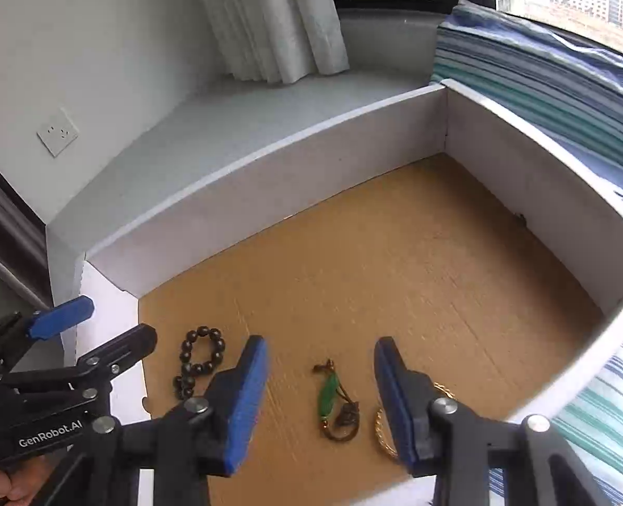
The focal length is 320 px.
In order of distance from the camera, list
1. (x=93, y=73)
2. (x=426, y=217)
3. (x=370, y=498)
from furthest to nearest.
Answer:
(x=93, y=73)
(x=426, y=217)
(x=370, y=498)

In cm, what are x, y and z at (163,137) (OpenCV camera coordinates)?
(-34.7, -27.0, 66.1)

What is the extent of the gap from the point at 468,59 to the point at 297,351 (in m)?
0.52

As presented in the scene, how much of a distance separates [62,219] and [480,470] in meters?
0.86

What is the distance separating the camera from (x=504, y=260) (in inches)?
10.85

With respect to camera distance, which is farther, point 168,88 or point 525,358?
point 168,88

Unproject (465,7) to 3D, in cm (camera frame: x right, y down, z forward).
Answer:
(26.7, -43.8, 39.3)

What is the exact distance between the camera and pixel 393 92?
0.52 metres

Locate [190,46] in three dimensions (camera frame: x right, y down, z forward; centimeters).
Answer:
(-32.7, -55.2, 68.3)

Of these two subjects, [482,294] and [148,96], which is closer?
[482,294]

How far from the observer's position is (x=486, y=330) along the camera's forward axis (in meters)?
0.24

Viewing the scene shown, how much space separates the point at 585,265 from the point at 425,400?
267mm

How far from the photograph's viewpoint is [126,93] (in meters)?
0.64

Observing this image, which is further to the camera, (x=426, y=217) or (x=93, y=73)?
(x=93, y=73)

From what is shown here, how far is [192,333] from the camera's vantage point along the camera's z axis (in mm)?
304

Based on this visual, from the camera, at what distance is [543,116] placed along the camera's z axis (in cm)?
37.0

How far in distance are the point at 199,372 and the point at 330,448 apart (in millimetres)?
143

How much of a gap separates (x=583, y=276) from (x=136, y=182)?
0.72 m

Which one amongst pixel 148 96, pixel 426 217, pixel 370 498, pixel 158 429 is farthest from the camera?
pixel 148 96

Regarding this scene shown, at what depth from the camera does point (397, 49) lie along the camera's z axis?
20.61 inches

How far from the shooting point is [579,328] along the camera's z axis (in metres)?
0.21

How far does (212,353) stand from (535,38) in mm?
641

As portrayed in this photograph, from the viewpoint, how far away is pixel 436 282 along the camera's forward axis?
0.28m
